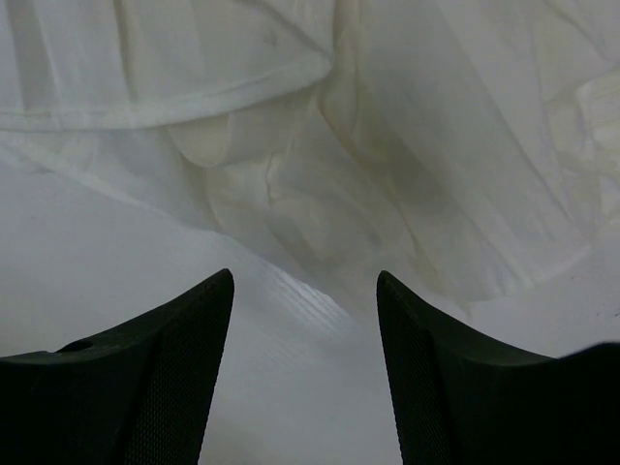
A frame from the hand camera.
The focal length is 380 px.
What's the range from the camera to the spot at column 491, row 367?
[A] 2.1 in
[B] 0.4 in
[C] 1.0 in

A

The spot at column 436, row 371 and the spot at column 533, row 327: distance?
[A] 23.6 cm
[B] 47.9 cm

A

